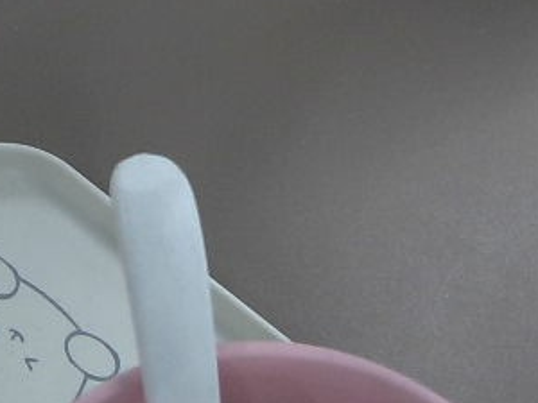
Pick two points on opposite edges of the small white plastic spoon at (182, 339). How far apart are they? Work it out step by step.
Physical size ≈ 1.8 cm
Edge pixels: (139, 345), (214, 335)
Apparent size = √((214 - 139)² + (345 - 335)²) = 76 px
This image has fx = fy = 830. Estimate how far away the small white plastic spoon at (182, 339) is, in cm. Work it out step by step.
Depth = focal length · physical size / apparent size = 830 · 1.8 / 76 = 19.7 cm
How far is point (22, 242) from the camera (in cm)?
28.0
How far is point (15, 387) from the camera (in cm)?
25.8
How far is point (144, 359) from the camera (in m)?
0.193
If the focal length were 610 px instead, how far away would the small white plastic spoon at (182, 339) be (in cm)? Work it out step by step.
Depth = focal length · physical size / apparent size = 610 · 1.8 / 76 = 14.4 cm
